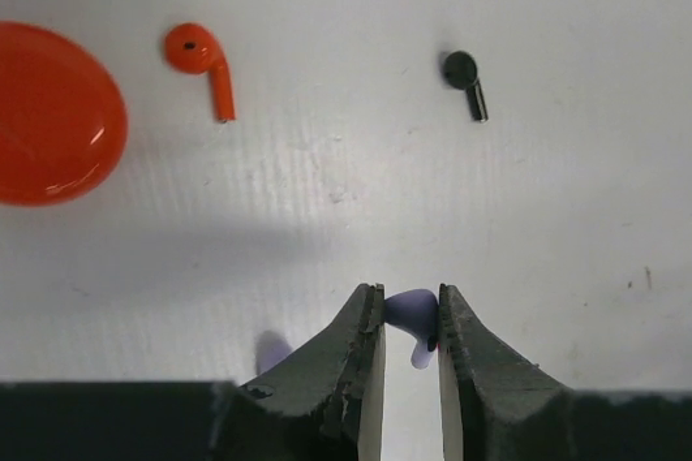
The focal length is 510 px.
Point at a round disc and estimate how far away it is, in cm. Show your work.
Pixel: (60, 108)
Endpoints: (61, 37), (61, 201)
Span in the image = 201 - 37 = 164 px
Actual span ≈ 4.5 cm
Distance = focal length * actual span / span in the image = 510 * 4.5 / 164 = 14.0 cm
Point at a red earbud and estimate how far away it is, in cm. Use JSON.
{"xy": [193, 50], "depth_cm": 15.8}
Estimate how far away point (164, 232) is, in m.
0.171
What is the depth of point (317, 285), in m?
0.201
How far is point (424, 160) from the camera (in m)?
0.214
